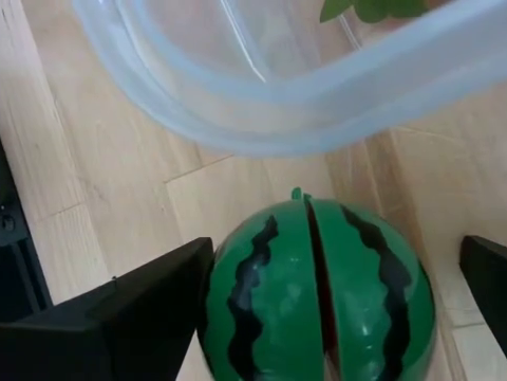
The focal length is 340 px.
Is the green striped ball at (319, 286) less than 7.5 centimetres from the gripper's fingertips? Yep.
